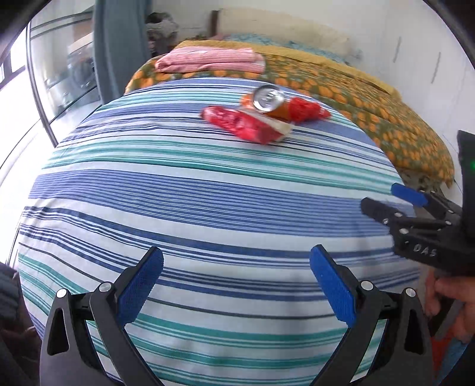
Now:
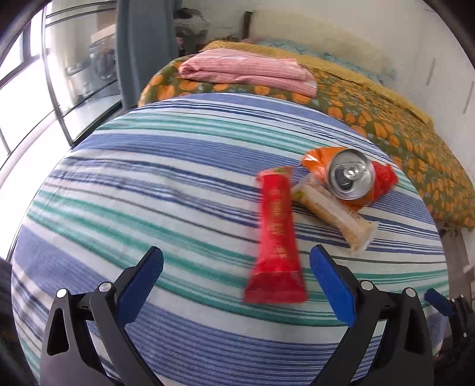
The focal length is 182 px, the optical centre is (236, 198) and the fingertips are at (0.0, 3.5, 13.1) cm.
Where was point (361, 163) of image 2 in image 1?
[273, 91]
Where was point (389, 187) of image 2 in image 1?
[316, 115]
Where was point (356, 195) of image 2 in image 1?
[271, 108]
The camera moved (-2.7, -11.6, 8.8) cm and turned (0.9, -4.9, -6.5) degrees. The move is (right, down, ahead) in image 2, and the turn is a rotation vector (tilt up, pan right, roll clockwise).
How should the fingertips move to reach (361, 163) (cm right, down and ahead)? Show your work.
In image 1: (273, 91)
Lens distortion: too large to triangulate
Estimated depth ≈ 14.8 cm
Right of the camera ≈ 12.5 cm
Down from the camera ≈ -3.5 cm
Offset = (right, down, depth) - fingertips = (12.5, -3.5, 14.8) - (0.0, 3.5, 13.1) = (12.5, -7.0, 1.7) cm
Between the fingers? no
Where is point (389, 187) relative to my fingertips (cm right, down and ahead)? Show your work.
In image 1: (316, 115)
Lens distortion: too large to triangulate
Estimated depth ≈ 18.6 cm
Right of the camera ≈ 21.2 cm
Down from the camera ≈ -1.6 cm
Offset = (right, down, depth) - fingertips = (21.2, -1.6, 18.6) - (0.0, 3.5, 13.1) = (21.2, -5.1, 5.5) cm
Between the fingers? no
